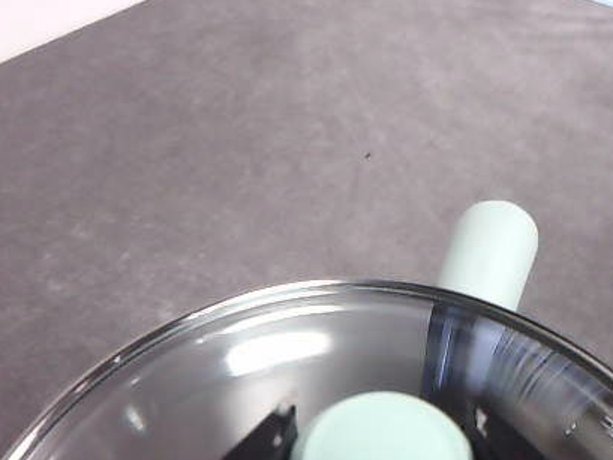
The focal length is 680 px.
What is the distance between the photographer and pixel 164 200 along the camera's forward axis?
0.442 metres

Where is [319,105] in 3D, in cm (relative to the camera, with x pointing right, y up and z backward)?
(1.1, 9.5, -52.7)

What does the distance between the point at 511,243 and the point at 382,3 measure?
1.567 ft

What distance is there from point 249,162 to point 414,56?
20.5 cm

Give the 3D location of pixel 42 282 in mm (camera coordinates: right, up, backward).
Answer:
(-142, -29, -388)

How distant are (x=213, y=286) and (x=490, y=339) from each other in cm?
24.2

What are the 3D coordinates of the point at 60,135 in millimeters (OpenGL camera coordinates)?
(-165, 64, -490)

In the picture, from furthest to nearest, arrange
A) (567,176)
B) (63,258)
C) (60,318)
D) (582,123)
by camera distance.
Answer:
(582,123) → (567,176) → (63,258) → (60,318)

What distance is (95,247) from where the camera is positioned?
1.340 feet

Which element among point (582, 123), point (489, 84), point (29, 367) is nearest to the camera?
point (29, 367)

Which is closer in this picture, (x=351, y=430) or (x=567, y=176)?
(x=351, y=430)

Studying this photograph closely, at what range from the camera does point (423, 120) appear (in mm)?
515

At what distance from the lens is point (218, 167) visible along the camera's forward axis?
18.44 inches

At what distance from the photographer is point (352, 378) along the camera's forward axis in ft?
0.550

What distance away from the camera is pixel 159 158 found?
47.4cm

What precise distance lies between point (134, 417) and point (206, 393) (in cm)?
1.7

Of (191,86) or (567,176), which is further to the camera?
(191,86)

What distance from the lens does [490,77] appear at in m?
0.566

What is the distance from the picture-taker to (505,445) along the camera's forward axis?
96mm

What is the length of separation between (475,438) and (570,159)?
0.424m

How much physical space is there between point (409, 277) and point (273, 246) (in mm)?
84

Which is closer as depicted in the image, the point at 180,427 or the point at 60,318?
the point at 180,427

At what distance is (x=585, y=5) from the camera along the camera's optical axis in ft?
2.226
